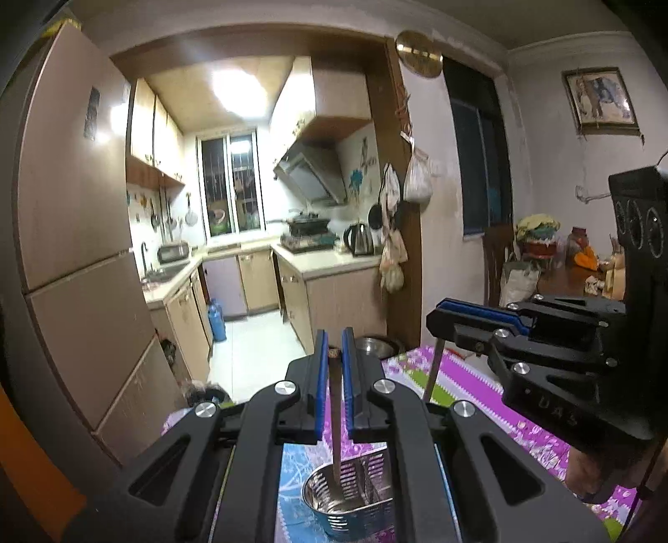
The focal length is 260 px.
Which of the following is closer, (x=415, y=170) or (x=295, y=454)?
(x=295, y=454)

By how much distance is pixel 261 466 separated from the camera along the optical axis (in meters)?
0.046

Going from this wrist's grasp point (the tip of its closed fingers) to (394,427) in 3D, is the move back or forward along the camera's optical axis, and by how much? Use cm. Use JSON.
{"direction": "back", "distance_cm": 7.0}

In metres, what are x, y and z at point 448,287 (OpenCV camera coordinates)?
(0.666, 0.063, 1.418)

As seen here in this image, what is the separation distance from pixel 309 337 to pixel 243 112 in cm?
244.5

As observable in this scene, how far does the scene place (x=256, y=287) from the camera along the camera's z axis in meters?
2.695

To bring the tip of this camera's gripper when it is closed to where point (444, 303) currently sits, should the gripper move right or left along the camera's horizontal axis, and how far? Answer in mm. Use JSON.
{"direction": "right", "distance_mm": 63}

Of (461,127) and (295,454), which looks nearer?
(295,454)

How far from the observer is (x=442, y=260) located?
1.352 metres

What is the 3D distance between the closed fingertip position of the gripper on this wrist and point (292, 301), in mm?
1871

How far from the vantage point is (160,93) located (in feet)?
4.209

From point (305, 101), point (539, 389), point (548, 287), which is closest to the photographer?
point (539, 389)

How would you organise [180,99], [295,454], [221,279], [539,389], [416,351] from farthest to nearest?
1. [221,279]
2. [180,99]
3. [416,351]
4. [295,454]
5. [539,389]

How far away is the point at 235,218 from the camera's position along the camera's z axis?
298.6cm

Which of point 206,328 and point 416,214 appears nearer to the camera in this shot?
point 416,214

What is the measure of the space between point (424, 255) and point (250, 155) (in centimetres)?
261.8

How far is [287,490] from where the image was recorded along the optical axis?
301 mm

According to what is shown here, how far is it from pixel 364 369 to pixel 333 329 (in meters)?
1.465

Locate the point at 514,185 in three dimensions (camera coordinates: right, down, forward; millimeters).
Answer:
(1492, -759, 1664)

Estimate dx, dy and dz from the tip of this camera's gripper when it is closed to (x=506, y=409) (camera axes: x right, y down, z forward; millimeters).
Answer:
(353, 240, 258)

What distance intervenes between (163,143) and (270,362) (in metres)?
2.058

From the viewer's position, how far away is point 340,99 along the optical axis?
122.1 centimetres

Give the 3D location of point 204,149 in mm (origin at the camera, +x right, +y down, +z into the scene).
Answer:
(-1618, -1562, 2585)

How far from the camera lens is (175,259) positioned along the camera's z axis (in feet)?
7.628

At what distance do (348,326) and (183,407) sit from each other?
1.055m

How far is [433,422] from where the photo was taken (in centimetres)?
6.4

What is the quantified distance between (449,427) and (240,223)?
3.298m
